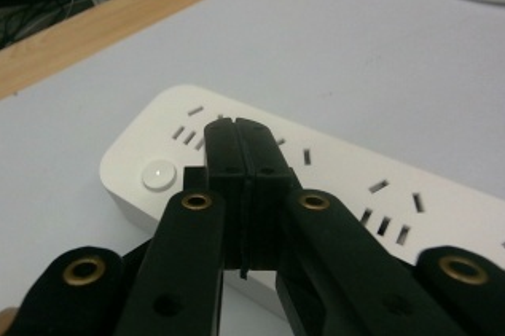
Q1. Is the round button small enough across to fit a 30 mm opening? Yes or no?
A1. Yes

Q2. what depth is the round button at
I need it in millimetres.
A2. 153 mm

